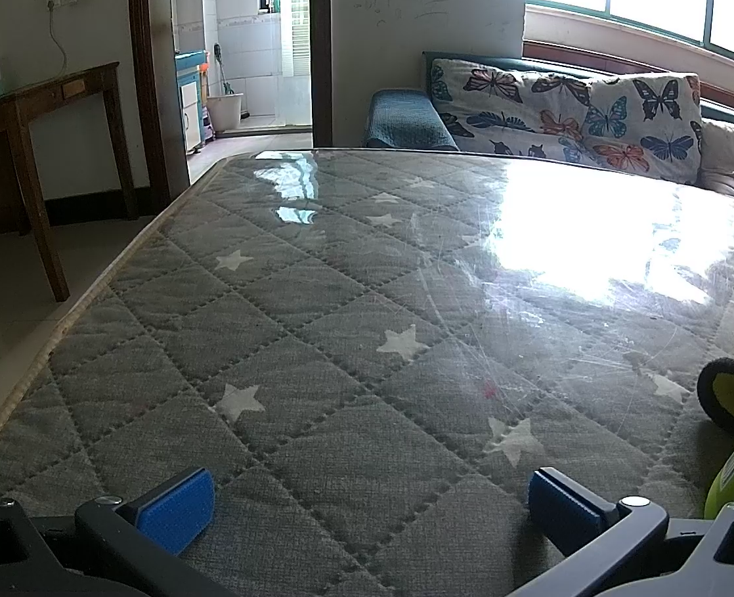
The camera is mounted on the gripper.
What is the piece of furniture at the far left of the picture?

It is a brown wooden table.

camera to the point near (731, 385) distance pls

0.155 m

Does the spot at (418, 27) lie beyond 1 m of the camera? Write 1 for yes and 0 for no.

1

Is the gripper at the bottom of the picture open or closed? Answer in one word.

Open

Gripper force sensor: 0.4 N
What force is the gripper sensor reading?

The gripper force sensor reads 0.4 N.

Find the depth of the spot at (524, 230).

0.325 m

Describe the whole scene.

A gripper with blue pads reaches over a table covered by a grey quilted cloth with white stars, under a shiny clear layer that reflects the window. Behind it is a sofa with butterfly-patterned cushions, and a doorway leads to a white-tiled room. A wooden table stands on the left, and part of a green and black object shows at the right edge.

